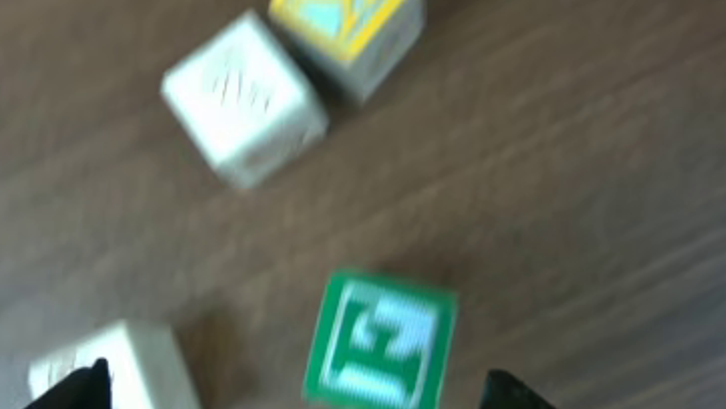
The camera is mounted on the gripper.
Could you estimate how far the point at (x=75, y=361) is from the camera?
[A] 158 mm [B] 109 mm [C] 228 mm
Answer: [A] 158 mm
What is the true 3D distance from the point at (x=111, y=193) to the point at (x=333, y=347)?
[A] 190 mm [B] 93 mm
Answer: [B] 93 mm
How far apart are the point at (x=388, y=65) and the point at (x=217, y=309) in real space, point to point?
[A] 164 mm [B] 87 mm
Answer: [B] 87 mm
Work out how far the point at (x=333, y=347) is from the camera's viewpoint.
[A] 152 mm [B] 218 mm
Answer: [A] 152 mm
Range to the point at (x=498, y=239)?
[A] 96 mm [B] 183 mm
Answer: [B] 183 mm
